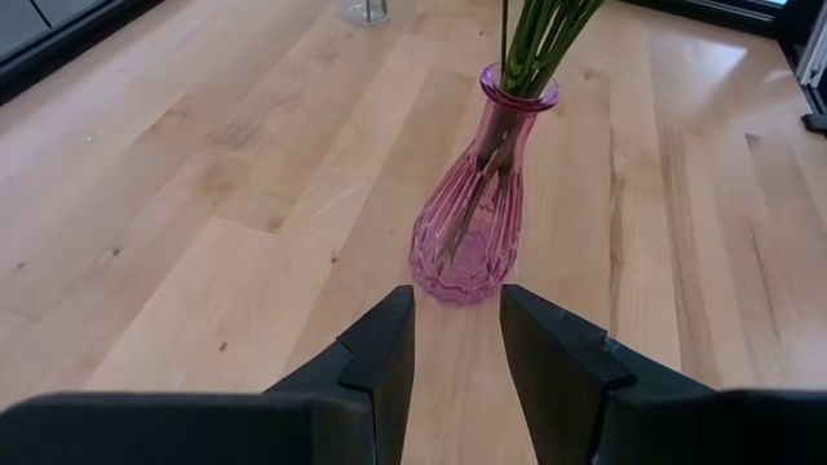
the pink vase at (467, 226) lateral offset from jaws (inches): right by 0.7
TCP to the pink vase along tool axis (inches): 5.0
